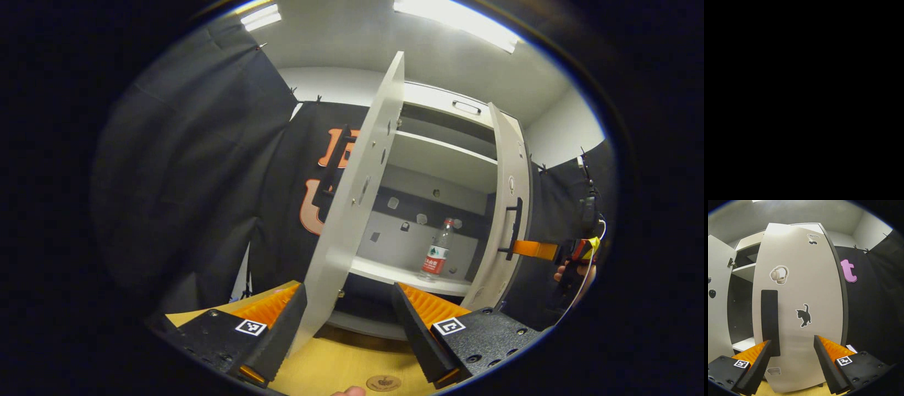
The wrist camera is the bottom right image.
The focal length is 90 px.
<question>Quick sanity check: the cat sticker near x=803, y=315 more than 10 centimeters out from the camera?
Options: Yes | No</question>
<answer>Yes</answer>
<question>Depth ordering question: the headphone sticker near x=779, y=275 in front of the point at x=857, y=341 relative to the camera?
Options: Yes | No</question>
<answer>Yes</answer>
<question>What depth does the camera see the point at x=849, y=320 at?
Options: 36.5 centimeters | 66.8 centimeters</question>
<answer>66.8 centimeters</answer>
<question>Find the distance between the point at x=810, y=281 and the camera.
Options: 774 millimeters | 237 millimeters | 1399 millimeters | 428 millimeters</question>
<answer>237 millimeters</answer>
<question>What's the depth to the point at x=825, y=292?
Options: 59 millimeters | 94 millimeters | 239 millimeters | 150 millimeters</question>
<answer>239 millimeters</answer>
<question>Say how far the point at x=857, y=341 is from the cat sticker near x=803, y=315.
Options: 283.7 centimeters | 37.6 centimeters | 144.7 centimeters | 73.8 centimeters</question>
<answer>73.8 centimeters</answer>
